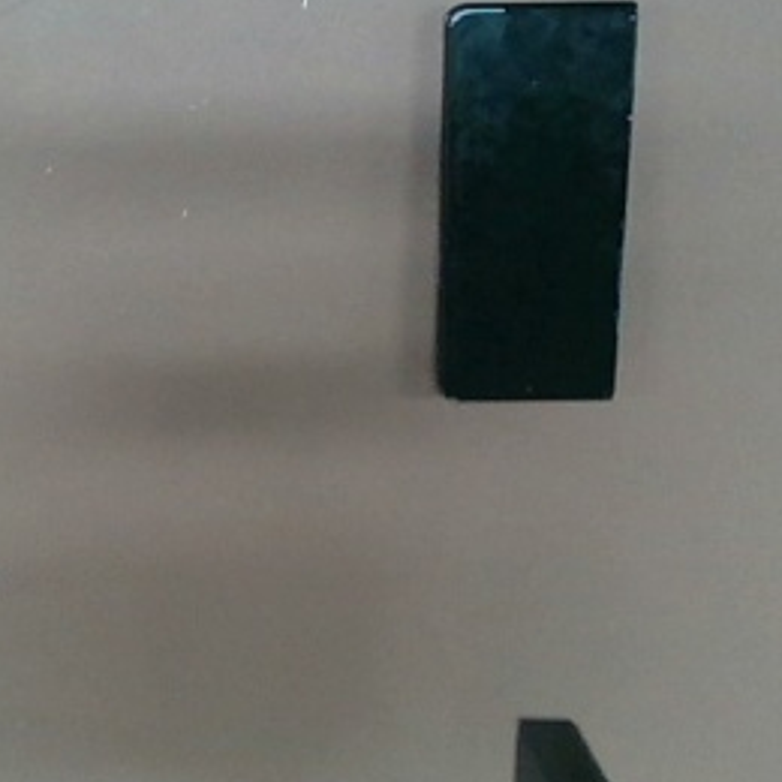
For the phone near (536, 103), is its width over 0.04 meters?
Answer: Yes
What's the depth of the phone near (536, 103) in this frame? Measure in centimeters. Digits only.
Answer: 44.0
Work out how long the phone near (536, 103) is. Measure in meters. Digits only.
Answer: 0.154
